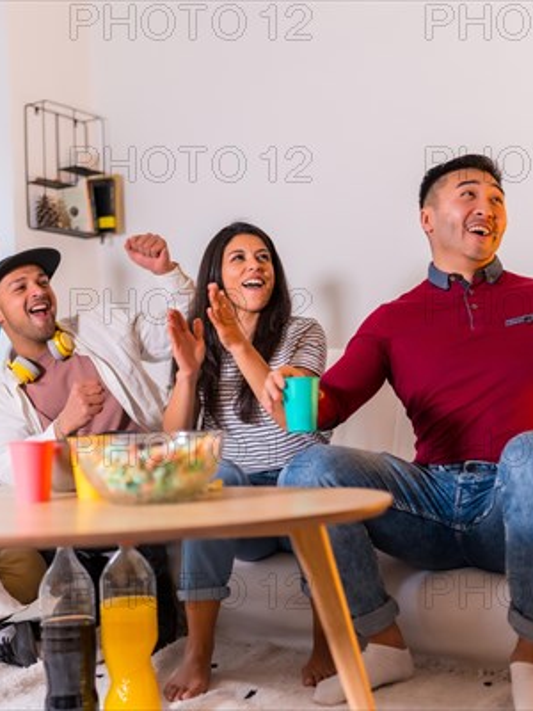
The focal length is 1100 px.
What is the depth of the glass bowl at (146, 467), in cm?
145.6
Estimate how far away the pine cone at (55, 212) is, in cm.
352.9
